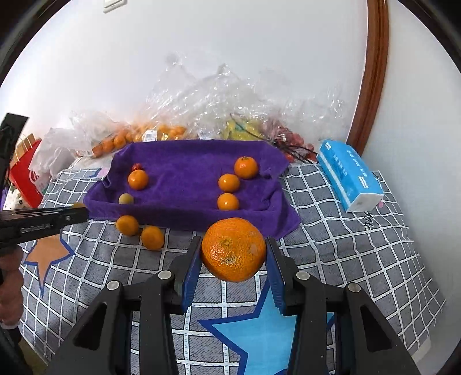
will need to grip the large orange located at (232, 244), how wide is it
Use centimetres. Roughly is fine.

4 centimetres

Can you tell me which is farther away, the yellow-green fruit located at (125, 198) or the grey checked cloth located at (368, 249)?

The yellow-green fruit

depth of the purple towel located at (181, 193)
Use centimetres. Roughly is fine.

31 centimetres

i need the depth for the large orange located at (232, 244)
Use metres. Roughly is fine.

0.10 metres

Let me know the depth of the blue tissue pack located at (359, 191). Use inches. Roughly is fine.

10 inches

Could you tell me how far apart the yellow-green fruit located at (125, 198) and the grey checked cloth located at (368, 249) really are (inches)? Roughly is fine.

16 inches

